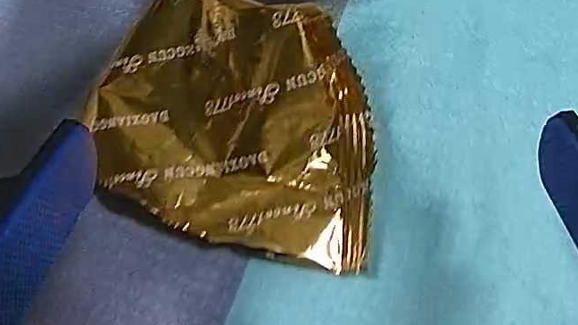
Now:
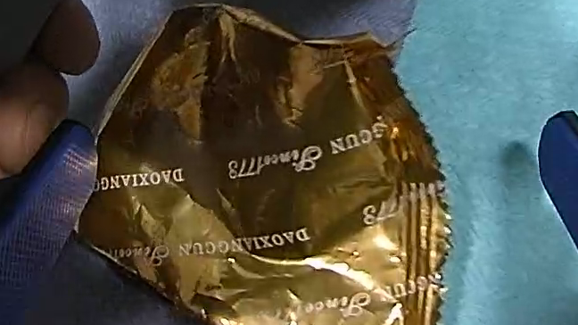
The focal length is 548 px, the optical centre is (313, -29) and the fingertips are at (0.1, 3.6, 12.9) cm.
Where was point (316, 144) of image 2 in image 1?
[275, 82]
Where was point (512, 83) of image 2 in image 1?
[425, 53]
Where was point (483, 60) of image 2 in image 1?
[402, 37]
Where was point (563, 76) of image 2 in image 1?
[463, 49]
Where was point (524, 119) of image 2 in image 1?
[434, 78]
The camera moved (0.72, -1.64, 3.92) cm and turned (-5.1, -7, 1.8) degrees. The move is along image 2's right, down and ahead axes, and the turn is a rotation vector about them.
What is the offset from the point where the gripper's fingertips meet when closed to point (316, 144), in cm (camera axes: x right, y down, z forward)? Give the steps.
Match in image 1: (275, 82)
Lens distortion: small
Corrected for the turn = (275, 82) rotated by (5.1, 7, -1.8) degrees = (345, 32)
Shift in y = 32 - 144 = -112 px
Pixels from centre = 32 - (-29) = 61 px
Depth = (focal length * move down - pixels from centre * move ahead) / shift = (548 * (-1.64) - 61 * 3.92) / (-112) = (-898.72 - 239.12) / (-112) = -1137.84 / (-112) = 10.2 cm
Right of the camera = (x - centre x) * depth / focal length = (316 - 313) * 10.2 / 548 = 0.1 cm
Down from the camera = (y - centre y) * depth / focal length = (144 - (-29)) * 10.2 / 548 = 3.2 cm
From the fingertips = (right, down, depth) - fingertips = (0.1, 3.2, 10.2) - (0.1, 3.6, 12.9) = (0.0, -0.4, -2.7) cm
Would closing now pinch that exact spot? maybe
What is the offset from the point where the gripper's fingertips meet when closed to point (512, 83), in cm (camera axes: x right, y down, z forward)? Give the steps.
Match in image 1: (425, 53)
Lens distortion: large, but it has little effect on this depth
Corrected for the turn = (425, 53) rotated by (5.1, 7, -1.8) degrees = (497, 1)
Shift in y = 1 - 83 = -82 px
Pixels from centre = 1 - (-29) = 30 px
Depth = (focal length * move down - pixels from centre * move ahead) / shift = (548 * (-1.64) - 30 * 3.92) / (-82) = (-898.72 - 117.6) / (-82) = -1016.32 / (-82) = 12.4 cm
Right of the camera: about 4.8 cm
Down from the camera: about 2.7 cm
From the fingertips = (right, down, depth) - fingertips = (4.8, 2.7, 12.4) - (0.1, 3.6, 12.9) = (4.7, -0.9, -0.5) cm
Would closing now pinch that exact spot? maybe
